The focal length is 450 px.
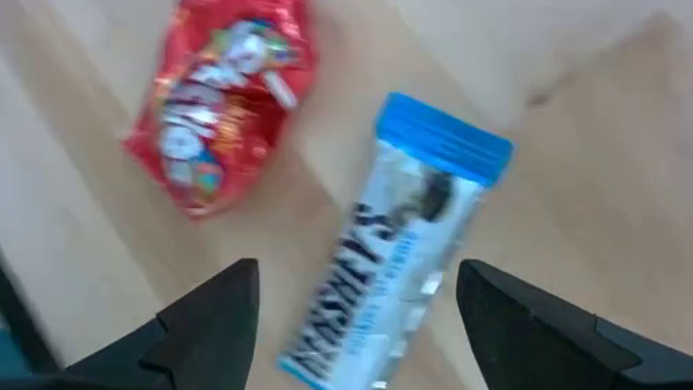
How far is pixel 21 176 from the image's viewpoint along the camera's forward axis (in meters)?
0.181

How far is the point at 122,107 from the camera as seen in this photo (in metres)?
0.159

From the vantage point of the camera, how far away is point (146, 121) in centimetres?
14.2

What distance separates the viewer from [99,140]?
164mm

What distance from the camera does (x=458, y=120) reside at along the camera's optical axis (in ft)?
0.367

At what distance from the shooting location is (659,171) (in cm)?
10.5

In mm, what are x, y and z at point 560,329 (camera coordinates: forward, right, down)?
(71, 33, 21)

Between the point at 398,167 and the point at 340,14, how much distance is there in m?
0.049

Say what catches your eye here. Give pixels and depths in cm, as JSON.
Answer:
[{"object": "blue-and-white candy bar", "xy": [388, 253], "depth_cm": 11.6}, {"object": "red candy packet", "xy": [221, 106], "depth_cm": 12.4}]

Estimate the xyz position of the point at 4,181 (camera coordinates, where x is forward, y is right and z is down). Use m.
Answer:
(0.185, -0.146, -0.006)

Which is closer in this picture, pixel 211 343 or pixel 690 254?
pixel 211 343

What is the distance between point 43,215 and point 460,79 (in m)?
0.169

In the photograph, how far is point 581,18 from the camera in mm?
108

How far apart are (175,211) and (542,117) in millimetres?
117

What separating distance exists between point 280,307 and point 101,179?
8.5 centimetres

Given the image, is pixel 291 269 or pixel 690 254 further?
pixel 291 269

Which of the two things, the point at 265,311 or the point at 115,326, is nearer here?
the point at 265,311

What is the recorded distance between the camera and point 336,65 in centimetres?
13.0
